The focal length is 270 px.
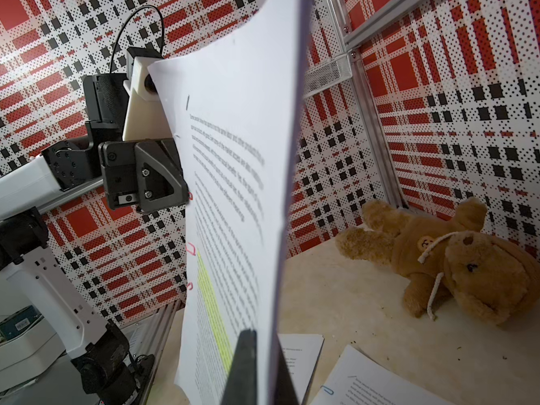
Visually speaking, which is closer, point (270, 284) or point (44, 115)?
point (270, 284)

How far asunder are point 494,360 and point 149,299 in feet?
2.734

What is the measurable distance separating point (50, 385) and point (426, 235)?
98.4cm

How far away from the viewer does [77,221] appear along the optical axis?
0.771 metres

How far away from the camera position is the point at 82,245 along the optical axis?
0.790 meters

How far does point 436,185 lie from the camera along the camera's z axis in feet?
2.267

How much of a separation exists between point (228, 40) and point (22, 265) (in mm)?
554

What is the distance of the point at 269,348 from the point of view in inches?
2.72

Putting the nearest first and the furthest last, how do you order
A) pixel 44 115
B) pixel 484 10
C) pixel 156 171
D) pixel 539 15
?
pixel 156 171 → pixel 539 15 → pixel 484 10 → pixel 44 115

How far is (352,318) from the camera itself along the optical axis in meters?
0.518

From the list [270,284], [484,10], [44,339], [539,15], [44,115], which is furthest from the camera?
[44,339]

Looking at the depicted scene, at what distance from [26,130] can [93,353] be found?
0.595 meters

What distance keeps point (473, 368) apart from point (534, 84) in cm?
36.3

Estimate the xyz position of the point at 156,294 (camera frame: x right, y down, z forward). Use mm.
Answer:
(-362, 271, 852)

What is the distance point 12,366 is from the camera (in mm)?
761

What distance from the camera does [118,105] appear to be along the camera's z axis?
11.97 inches

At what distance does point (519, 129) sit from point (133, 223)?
878 millimetres

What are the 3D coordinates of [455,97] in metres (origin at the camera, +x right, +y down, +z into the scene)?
(0.338, -0.180, 0.515)

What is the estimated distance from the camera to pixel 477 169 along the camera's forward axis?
1.801ft

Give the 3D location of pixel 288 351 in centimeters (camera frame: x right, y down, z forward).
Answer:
(3.2, 25.5, 50.9)

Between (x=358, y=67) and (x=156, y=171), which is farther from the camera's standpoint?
(x=358, y=67)

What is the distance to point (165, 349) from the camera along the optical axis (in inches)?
25.87

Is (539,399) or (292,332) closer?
(539,399)
